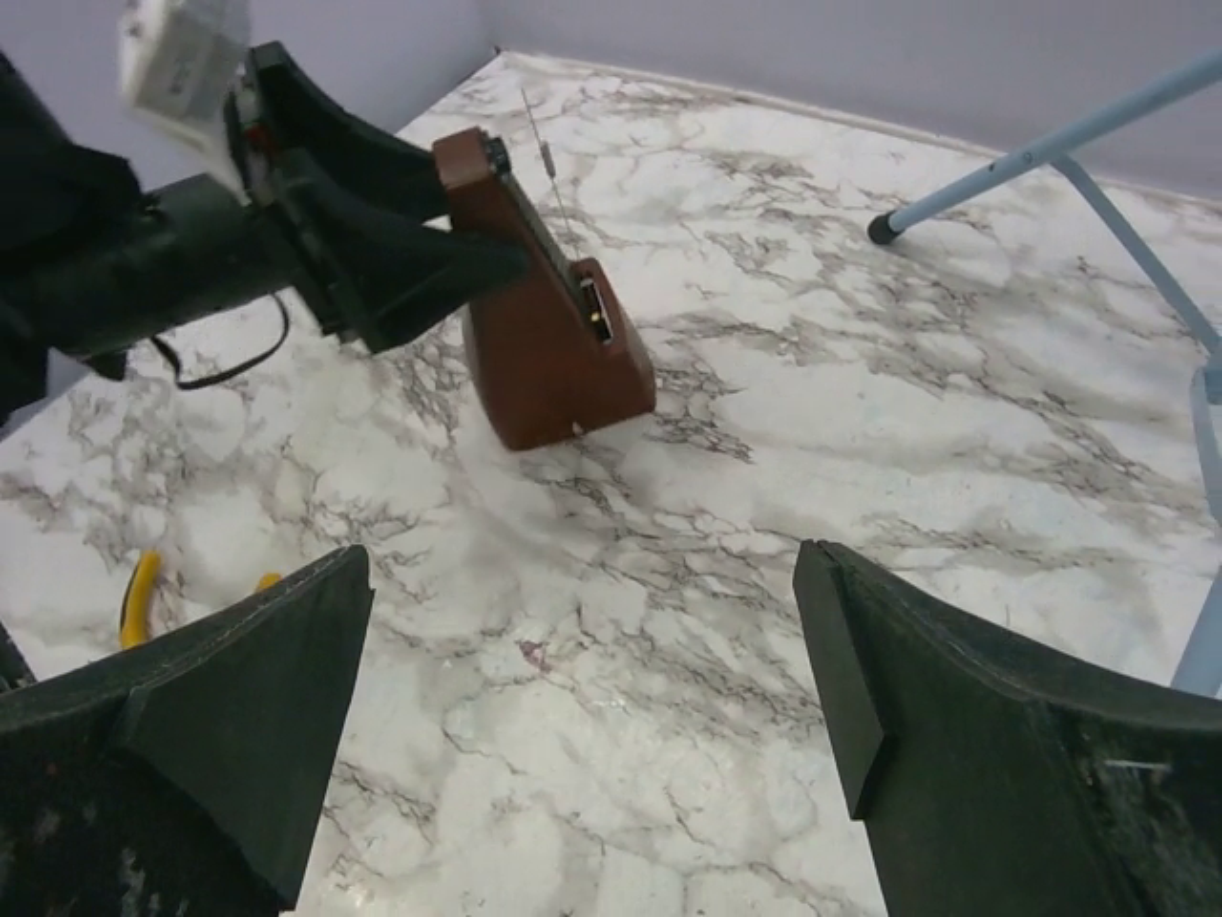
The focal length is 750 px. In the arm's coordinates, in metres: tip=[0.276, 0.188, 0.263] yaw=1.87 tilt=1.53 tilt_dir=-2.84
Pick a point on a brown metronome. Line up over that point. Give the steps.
Brown metronome: at (562, 371)
Spot straight below the gripper: (716, 830)
Offset right in the image ≈ -0.063 m
Offset up in the image ≈ 0.240 m
Image right, in the arm's axes = (cos(yaw), sin(yaw)) = (cos(1.87), sin(1.87)) = (-0.295, 0.956)
Image up, in the arm's axes = (-sin(yaw), cos(yaw)) = (-0.956, -0.295)
Move = offset right * image right + offset up * image up = -0.063 * (-0.295, 0.956) + 0.240 * (-0.956, -0.295) = (-0.211, -0.131) m
New position = tip + move = (0.276, 0.188) + (-0.211, -0.131) = (0.065, 0.057) m
Length of the move = sqrt((-0.211)^2 + (-0.131)^2) = 0.248 m
Lined up before the move (within 0.02 m)? 0.248 >= 0.02, so no
